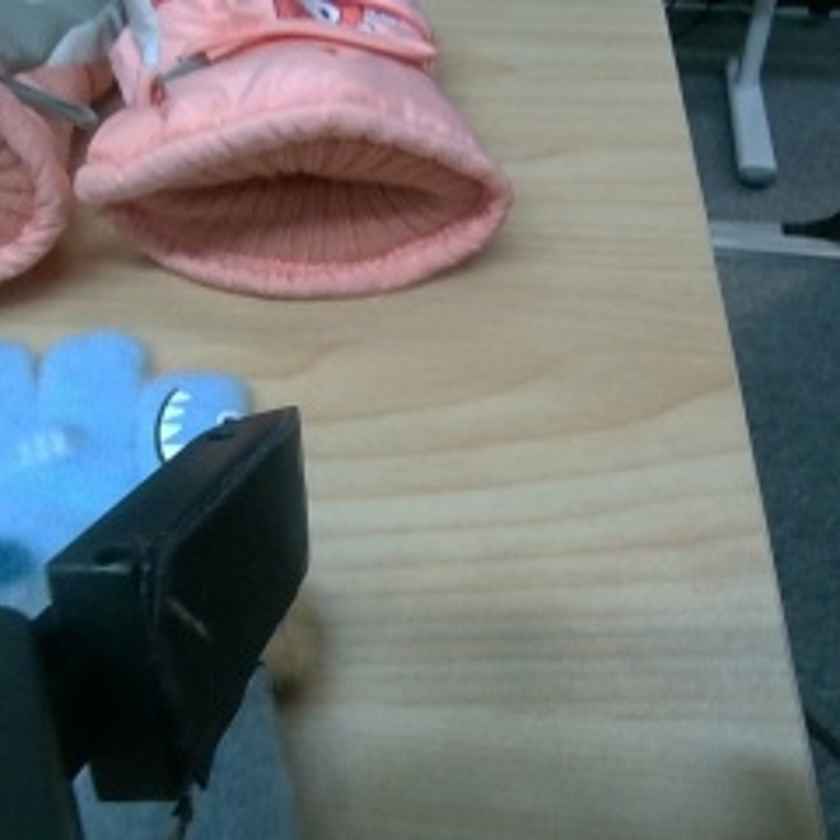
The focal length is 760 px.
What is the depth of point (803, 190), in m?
1.395
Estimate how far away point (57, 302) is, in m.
0.186
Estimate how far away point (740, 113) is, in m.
1.519
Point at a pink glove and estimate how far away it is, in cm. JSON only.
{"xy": [288, 166], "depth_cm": 16.6}
